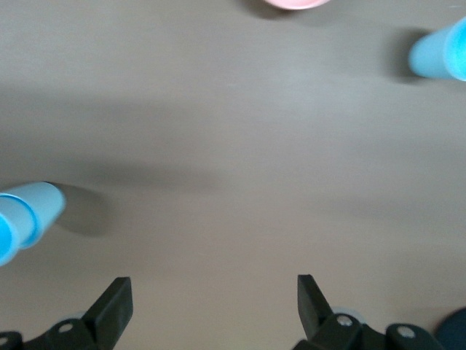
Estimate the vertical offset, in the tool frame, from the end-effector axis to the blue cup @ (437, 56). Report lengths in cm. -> up: 18.7
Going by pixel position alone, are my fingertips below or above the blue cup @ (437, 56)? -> below
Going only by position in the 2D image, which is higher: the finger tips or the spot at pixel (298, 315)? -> the finger tips
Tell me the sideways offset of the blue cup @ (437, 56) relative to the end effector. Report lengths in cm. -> right: 26.7
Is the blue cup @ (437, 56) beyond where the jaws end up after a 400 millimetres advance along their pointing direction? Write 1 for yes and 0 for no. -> 0
